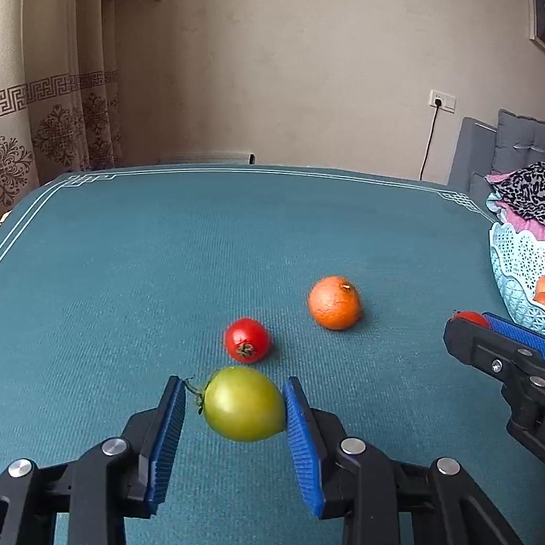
In a left-right mirrored copy of the photo, which side of the orange at <335, 306> is the small red tomato at <248, 341> on, right or left?
A: right
B: left
A
Coming at the green tomato at <241, 403> from the same side as the orange at <335, 306>: is that the left or right in the camera image?
A: right
B: left
A
With one ping from a sonar on the camera, would it pick up the echo off the green tomato at <241, 403> after the one off the small red tomato at <248, 341>?
A: yes
B: no
B
If a function returns true when its first argument is farther from the camera, does `check(the small red tomato at <248, 341>, the green tomato at <241, 403>)` return true?
A: no
B: yes
B
